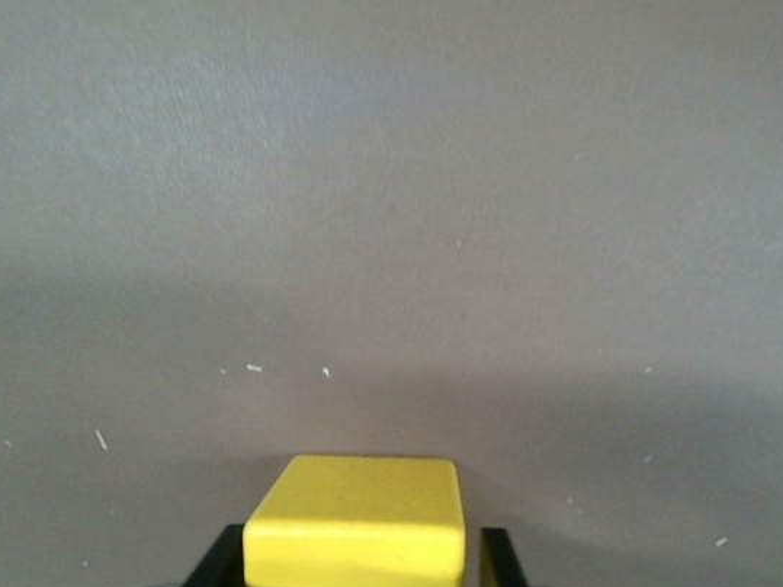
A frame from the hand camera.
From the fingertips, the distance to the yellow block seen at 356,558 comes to 42 mm.
